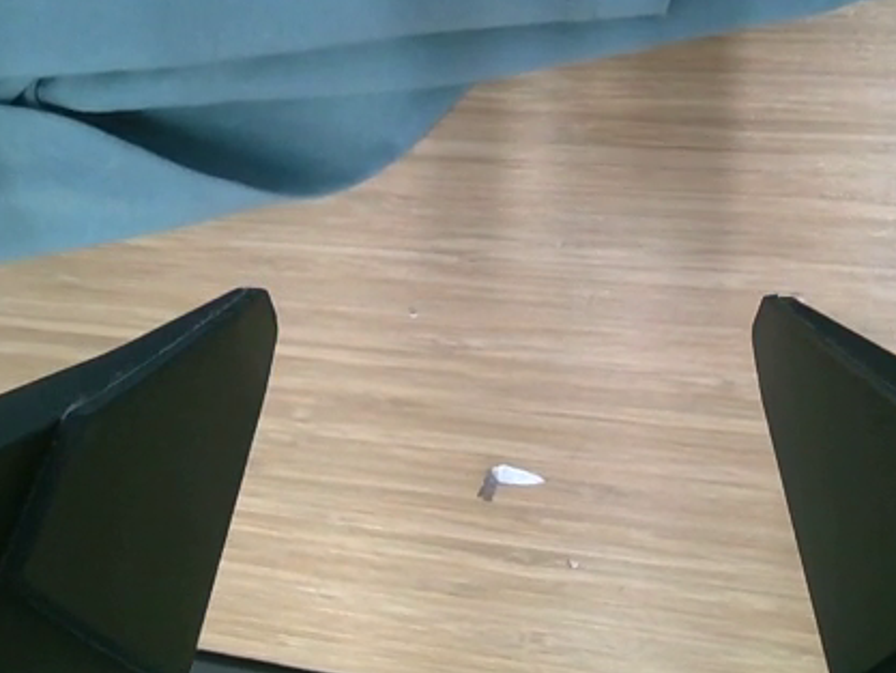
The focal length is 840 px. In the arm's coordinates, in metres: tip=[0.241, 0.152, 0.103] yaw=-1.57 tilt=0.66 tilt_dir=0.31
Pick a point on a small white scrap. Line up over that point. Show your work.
Small white scrap: pixel (512, 476)
Where the gripper would land: (588, 196)
Offset right in the picture ≈ -0.023 m
Offset up in the picture ≈ -0.093 m
Picture right, in the arm's axes = (cos(yaw), sin(yaw)) = (cos(-1.57), sin(-1.57)) = (0.001, -1.000)
Picture up, in the arm's axes = (-sin(yaw), cos(yaw)) = (1.000, 0.001)
Move = offset right · picture right + offset up · picture up = -0.023 · (0.001, -1.000) + (-0.093) · (1.000, 0.001) = (-0.093, 0.023) m
New position = tip + move = (0.241, 0.152) + (-0.093, 0.023) = (0.148, 0.175) m
Distance to move = √((-0.093)² + 0.023²) = 0.096 m
Already lined up (within 0.02 m)? 0.096 ≥ 0.02, so no
